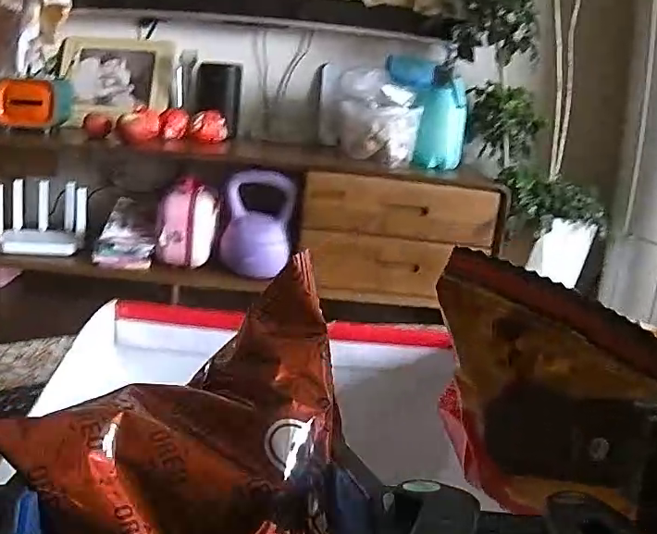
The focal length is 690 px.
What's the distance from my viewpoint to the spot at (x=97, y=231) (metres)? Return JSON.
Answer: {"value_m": 1.757}
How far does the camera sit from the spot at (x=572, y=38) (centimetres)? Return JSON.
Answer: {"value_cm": 174.2}
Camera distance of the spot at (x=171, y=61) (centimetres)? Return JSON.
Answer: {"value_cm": 181.8}
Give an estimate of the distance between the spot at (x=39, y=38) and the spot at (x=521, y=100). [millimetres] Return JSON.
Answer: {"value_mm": 1277}
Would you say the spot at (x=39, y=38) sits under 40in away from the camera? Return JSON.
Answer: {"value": false}
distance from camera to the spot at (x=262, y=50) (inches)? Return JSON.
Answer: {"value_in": 73.1}
